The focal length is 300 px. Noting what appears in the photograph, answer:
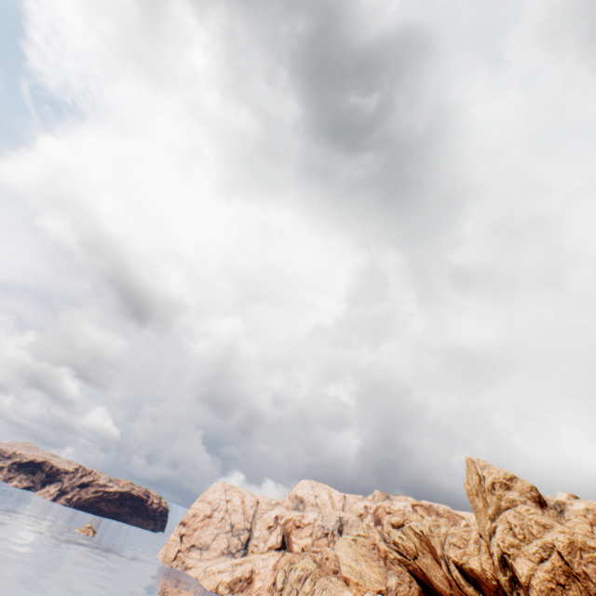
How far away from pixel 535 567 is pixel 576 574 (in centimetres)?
474

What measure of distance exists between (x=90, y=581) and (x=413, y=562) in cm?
7671

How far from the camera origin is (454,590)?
67.1 m

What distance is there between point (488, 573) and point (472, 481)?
51.1 feet

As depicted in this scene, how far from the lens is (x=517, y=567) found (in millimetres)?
45375

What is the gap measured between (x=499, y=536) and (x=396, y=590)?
154 ft

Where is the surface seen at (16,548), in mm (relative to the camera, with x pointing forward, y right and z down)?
(69125, -65345, 58000)

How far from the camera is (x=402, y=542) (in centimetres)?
7975

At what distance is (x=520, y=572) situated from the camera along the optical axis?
44.8m

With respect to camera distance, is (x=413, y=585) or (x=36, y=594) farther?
(x=413, y=585)

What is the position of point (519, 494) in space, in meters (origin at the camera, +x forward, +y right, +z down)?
(55.72, 41.35, 36.83)

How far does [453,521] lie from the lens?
76500 millimetres

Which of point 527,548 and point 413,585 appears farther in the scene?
point 413,585

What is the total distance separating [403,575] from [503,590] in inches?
1093

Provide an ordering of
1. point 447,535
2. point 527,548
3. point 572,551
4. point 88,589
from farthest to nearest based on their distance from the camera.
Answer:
1. point 447,535
2. point 88,589
3. point 527,548
4. point 572,551

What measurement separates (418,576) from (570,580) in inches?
1899

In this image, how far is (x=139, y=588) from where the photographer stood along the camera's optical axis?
71438mm

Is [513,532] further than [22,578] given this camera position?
No

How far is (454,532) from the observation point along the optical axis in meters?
69.4

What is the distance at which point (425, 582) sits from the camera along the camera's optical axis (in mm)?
76312

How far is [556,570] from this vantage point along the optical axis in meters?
42.8

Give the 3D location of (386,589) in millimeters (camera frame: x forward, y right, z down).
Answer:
(78625, 23465, 77028)

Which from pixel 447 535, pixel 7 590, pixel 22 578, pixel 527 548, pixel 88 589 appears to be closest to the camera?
pixel 527 548
